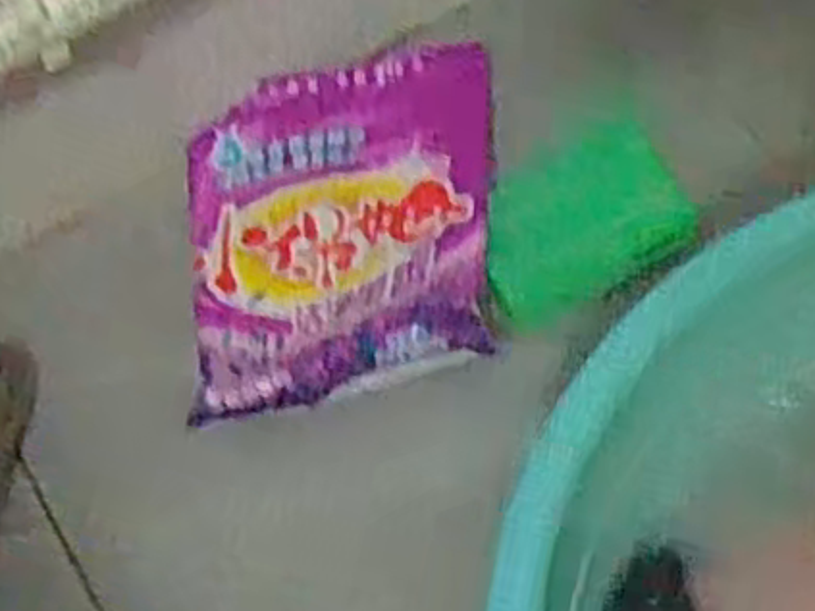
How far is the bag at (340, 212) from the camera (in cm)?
62.4
